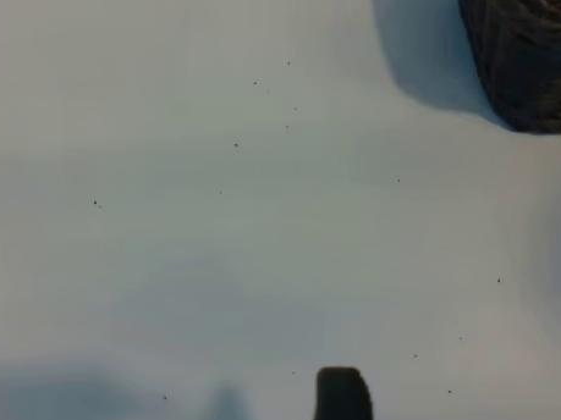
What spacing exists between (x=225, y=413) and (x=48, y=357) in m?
0.09

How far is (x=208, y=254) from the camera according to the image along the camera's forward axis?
342mm

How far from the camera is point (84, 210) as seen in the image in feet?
1.14

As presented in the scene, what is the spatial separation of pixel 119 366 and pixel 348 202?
155mm

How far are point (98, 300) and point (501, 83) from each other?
0.860ft

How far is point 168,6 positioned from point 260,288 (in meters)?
0.21

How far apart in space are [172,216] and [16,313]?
0.09 m

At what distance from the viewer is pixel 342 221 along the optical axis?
360 millimetres

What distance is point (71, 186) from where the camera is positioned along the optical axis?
353 millimetres

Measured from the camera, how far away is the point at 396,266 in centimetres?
34.9

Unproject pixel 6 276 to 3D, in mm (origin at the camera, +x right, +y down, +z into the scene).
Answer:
(-142, 35, 324)

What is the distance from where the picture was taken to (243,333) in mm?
322

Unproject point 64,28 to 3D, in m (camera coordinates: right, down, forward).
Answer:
(-0.142, -0.120, 0.409)

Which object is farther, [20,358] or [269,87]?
[269,87]

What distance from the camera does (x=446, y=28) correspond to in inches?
17.41

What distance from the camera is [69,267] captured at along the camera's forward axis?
1.081 ft

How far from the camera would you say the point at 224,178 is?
1.200 ft

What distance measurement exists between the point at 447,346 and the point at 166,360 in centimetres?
14.3

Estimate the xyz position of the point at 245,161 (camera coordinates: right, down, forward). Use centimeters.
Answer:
(-2.1, -2.9, 37.3)
